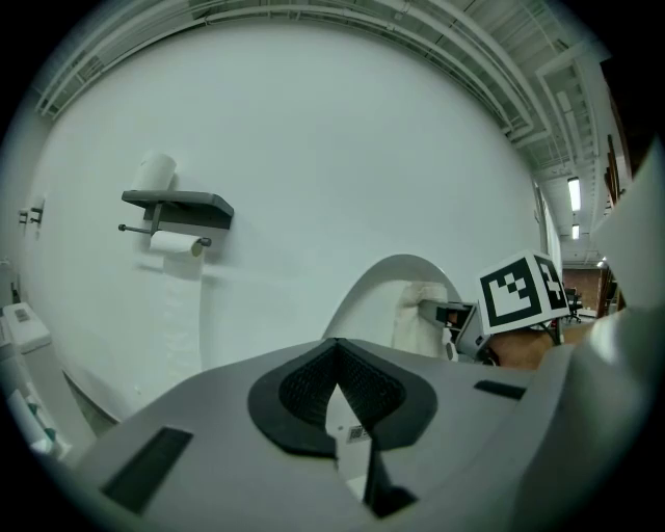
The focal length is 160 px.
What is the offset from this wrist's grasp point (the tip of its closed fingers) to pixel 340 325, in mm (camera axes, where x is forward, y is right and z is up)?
(97, 1, -30)

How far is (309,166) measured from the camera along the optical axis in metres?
0.351

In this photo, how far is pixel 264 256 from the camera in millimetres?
330

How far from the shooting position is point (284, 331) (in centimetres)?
33.8

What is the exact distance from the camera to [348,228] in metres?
0.373

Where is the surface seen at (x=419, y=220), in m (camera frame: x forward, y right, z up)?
(0.423, 0.254, 0.133)

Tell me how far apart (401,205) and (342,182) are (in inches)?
7.08

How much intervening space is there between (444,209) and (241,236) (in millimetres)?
608

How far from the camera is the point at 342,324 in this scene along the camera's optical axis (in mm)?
209

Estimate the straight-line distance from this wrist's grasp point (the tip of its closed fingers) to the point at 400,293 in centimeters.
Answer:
18.3

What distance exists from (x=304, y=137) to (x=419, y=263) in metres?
0.419

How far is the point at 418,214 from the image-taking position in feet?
1.386

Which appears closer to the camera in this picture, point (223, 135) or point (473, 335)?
point (473, 335)

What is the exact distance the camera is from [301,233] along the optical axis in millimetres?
348

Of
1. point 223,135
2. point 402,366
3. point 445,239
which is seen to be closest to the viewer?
point 402,366

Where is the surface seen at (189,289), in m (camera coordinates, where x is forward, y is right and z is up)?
(0.242, -0.283, -0.047)

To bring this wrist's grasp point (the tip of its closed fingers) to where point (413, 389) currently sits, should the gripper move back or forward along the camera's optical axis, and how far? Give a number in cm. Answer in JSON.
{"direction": "back", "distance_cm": 6.0}

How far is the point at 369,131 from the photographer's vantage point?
392mm

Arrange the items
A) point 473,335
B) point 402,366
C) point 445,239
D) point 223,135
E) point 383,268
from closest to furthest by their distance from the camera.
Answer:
point 402,366, point 473,335, point 383,268, point 223,135, point 445,239

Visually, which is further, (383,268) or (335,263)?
(335,263)

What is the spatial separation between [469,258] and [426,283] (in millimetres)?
417

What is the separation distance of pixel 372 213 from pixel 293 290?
274 millimetres

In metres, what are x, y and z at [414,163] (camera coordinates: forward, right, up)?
(0.426, 0.262, 0.333)

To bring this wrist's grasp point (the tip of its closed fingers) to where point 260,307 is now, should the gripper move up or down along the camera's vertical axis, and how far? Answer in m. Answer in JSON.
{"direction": "down", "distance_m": 0.040}

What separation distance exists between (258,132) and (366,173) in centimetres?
31.6

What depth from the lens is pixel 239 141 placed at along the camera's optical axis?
309 millimetres

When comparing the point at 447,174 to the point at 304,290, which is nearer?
the point at 304,290
